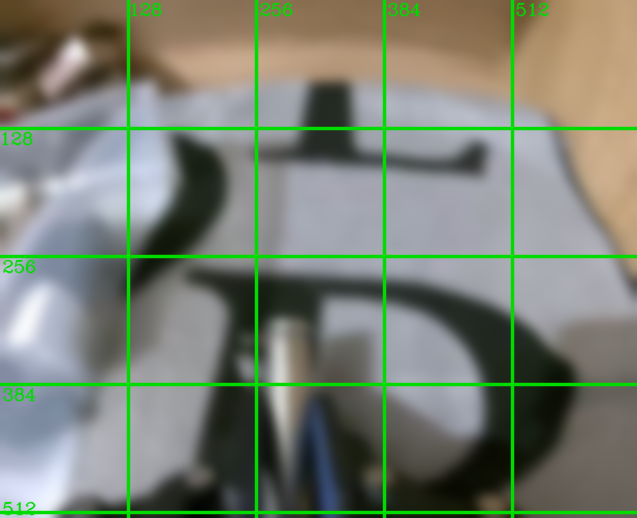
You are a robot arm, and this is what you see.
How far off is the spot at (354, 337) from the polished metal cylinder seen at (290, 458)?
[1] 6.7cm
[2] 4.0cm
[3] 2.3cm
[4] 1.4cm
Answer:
1
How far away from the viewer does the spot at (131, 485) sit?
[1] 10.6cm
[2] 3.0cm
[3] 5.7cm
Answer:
1
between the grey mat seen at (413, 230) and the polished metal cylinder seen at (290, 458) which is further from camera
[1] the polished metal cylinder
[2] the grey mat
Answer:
2
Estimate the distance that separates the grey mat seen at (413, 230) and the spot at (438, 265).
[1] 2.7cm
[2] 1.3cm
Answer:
1
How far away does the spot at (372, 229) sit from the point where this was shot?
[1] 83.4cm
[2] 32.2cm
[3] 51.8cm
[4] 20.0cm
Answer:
4
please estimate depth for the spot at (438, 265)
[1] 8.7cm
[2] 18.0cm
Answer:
2
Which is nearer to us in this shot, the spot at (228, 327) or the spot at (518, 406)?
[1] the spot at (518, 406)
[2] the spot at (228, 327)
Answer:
1
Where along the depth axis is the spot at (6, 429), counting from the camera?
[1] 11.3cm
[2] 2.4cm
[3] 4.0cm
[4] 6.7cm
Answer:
1
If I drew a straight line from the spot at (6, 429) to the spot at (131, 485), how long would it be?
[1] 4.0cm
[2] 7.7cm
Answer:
2
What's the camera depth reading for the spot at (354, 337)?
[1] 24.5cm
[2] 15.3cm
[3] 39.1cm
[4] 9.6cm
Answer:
2
